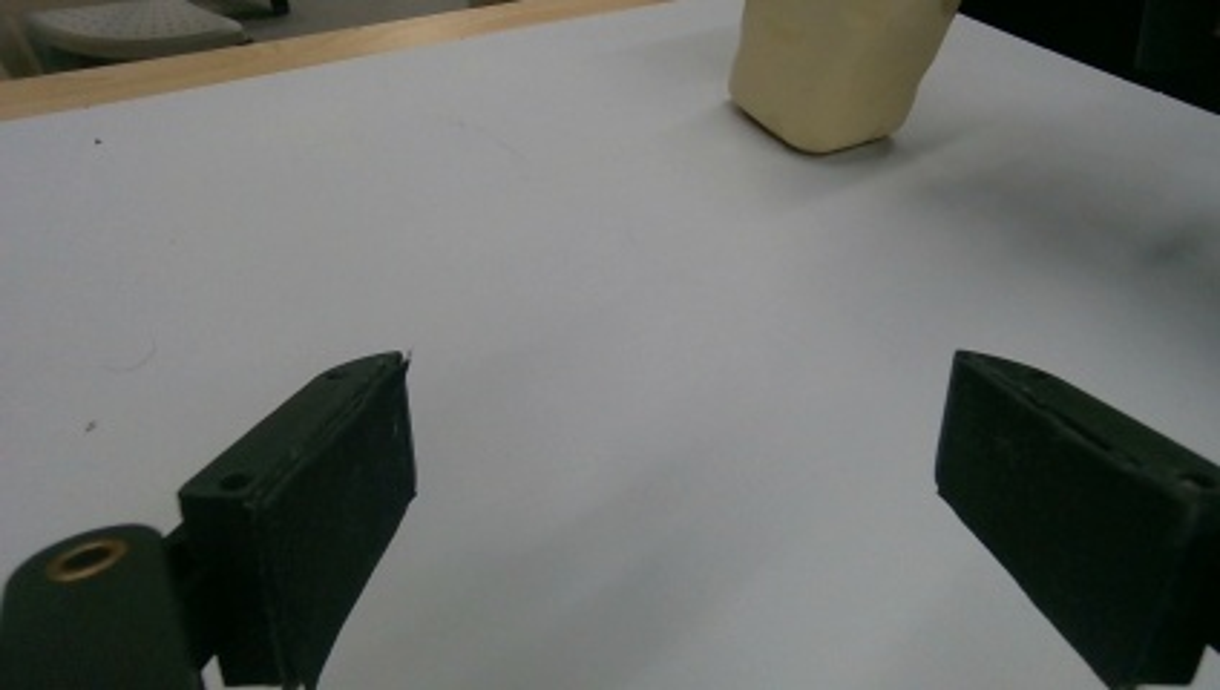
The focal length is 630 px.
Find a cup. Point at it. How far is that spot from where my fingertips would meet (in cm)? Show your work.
Where the fingertips would meet: at (663, 386), depth: about 11.4 cm
Cup: at (827, 73), depth: about 29.3 cm
Ahead = object depth - fingertip depth = 29.3 - 11.4 = 17.9 cm
Right of the fingertips: about 9.2 cm
Down from the fingertips: about -13.6 cm
Total distance = sqrt(ahead^2 + right^2 + down^2) = sqrt(17.9^2 + 9.2^2 + (-13.6)^2) = 24.3 cm
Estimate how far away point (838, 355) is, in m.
0.234
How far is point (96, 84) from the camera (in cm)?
35.8
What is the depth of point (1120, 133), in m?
0.381
